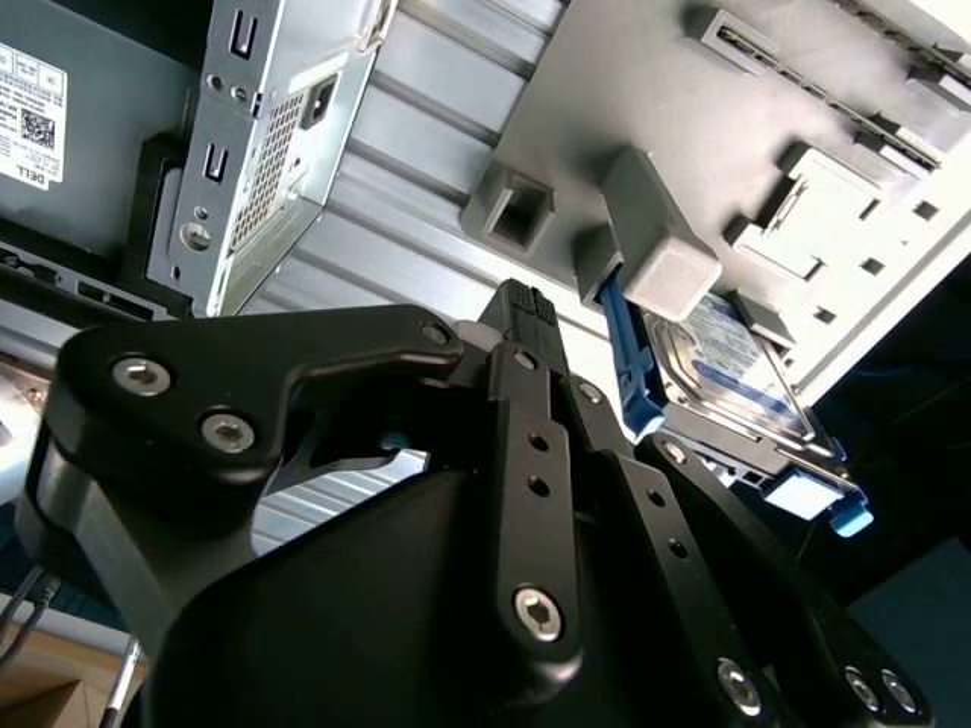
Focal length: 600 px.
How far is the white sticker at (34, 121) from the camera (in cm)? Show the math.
Actual span ≈ 4.1 cm
Endpoints: (34, 58), (34, 185)
Span in the image = 185 − 58 = 127 px
Distance = focal length × actual span / span in the image = 600 × 4.1 / 127 = 19.4 cm
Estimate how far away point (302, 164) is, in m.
0.324
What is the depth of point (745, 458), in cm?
25.3
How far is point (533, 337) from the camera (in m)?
0.146
